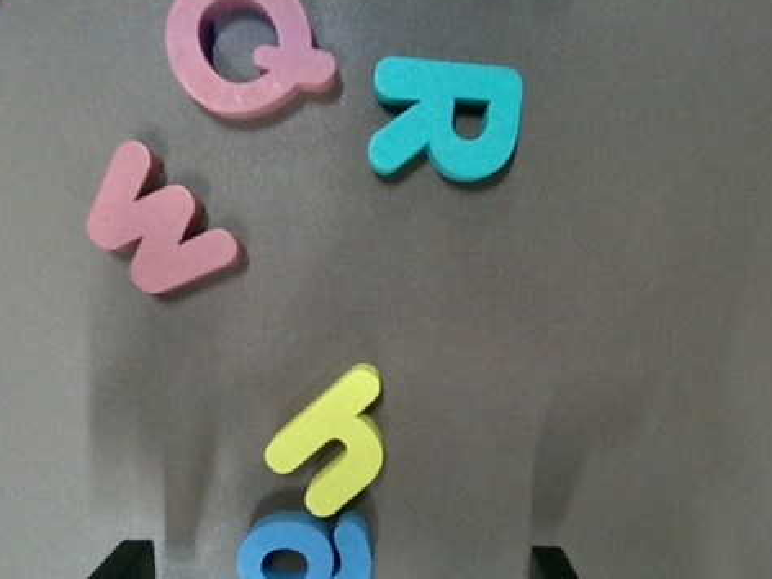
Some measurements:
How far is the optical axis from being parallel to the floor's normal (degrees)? 2
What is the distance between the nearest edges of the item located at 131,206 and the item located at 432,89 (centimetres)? 4
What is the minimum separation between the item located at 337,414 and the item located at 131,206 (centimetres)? 4
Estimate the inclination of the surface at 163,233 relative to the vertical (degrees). 89
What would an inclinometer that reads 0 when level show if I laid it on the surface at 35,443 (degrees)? 0
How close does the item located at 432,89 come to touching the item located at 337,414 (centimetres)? 4
